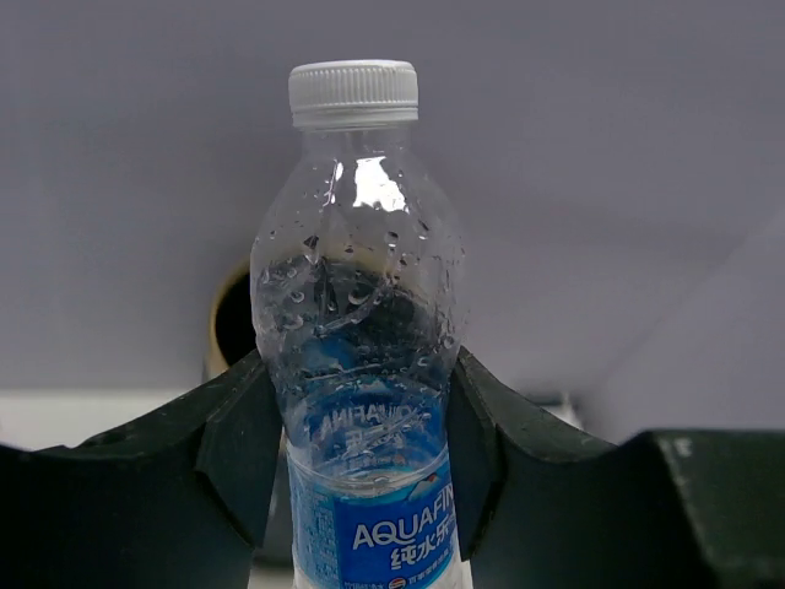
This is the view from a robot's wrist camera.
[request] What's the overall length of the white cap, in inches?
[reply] 1.1 in
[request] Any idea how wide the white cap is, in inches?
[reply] 0.5 in
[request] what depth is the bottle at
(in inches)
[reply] 4.1 in
